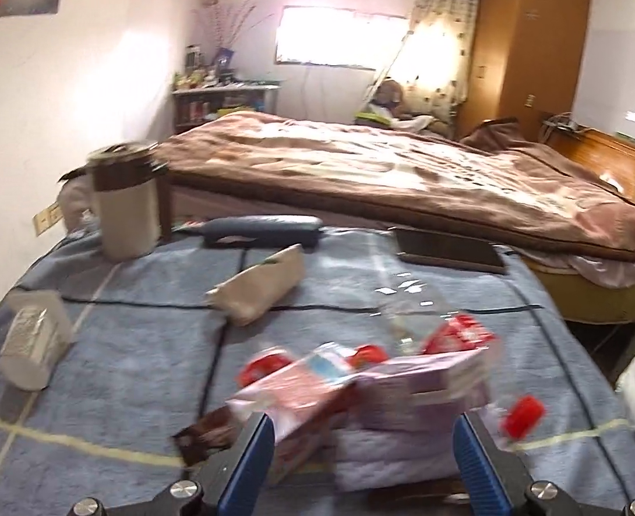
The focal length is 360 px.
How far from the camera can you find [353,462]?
168mm

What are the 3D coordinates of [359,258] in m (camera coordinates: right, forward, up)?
(0.049, 0.421, -0.001)

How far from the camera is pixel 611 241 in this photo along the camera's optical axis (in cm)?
81.4

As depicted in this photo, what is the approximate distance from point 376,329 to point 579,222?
1074mm

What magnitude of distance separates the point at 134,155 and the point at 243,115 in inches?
64.64

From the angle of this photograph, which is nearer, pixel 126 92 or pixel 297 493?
pixel 297 493

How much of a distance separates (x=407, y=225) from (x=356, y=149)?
67.8 centimetres

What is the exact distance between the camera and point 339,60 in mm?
2551

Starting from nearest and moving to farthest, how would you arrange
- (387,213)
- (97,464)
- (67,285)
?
(97,464) → (67,285) → (387,213)

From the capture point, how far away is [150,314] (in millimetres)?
310

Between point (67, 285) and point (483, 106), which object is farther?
point (483, 106)

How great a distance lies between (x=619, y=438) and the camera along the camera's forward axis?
0.614 ft

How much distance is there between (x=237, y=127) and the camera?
1.54 m

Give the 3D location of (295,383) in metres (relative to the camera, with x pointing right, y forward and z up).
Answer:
(-0.013, 0.185, -0.067)

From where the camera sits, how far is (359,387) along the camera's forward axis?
0.19 metres

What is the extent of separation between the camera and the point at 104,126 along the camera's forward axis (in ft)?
5.17

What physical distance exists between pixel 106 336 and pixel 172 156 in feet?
2.51

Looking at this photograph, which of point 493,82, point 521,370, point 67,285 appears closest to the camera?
point 521,370

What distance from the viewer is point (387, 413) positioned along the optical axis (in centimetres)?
18.0

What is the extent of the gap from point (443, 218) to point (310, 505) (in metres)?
0.71

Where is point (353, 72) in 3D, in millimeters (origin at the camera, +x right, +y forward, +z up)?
(233, 2581, 1492)

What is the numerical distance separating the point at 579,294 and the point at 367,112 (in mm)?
2163

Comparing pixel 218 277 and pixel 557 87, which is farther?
pixel 557 87
